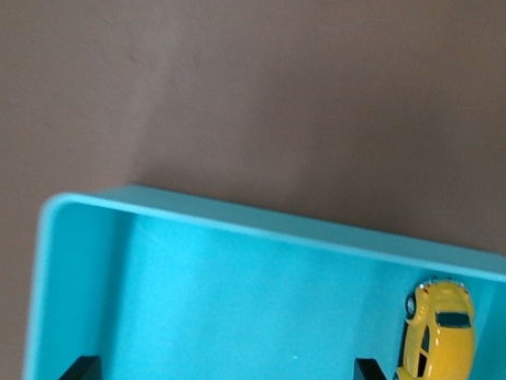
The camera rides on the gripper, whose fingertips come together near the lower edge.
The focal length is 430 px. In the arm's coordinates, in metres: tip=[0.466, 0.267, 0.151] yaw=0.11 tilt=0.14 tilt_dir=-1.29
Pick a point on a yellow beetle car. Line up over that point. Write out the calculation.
Yellow beetle car: pixel (440, 337)
Going straight down, the gripper lands at: (237, 242)
Error right in the image ≈ 0.142 m
Error up in the image ≈ -0.063 m
Image right, in the arm's axes = (cos(yaw), sin(yaw)) = (cos(0.11), sin(0.11)) = (0.994, 0.110)
Image up, in the arm's axes = (-sin(yaw), cos(yaw)) = (-0.110, 0.994)
Move = error right × image right + error up × image up = 0.142 × (0.994, 0.110) + (-0.063) × (-0.110, 0.994) = (0.148, -0.047) m
New position = tip + move = (0.466, 0.267) + (0.148, -0.047) = (0.614, 0.220) m
Length of the move = √(0.148² + (-0.047)²) = 0.155 m
Lined up to begin with (within 0.02 m)? 0.155 ≥ 0.02, so no
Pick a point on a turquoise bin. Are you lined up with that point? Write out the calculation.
Turquoise bin: pixel (227, 316)
Going straight down, the gripper lands at: (237, 242)
Error right in the image ≈ -0.010 m
Error up in the image ≈ -0.060 m
Image right, in the arm's axes = (cos(yaw), sin(yaw)) = (cos(0.11), sin(0.11)) = (0.994, 0.110)
Image up, in the arm's axes = (-sin(yaw), cos(yaw)) = (-0.110, 0.994)
Move = error right × image right + error up × image up = -0.010 × (0.994, 0.110) + (-0.060) × (-0.110, 0.994) = (-0.003, -0.061) m
New position = tip + move = (0.466, 0.267) + (-0.003, -0.061) = (0.463, 0.206) m
Length of the move = √((-0.003)² + (-0.061)²) = 0.061 m
Lined up (within 0.02 m)? 0.061 ≥ 0.02, so no
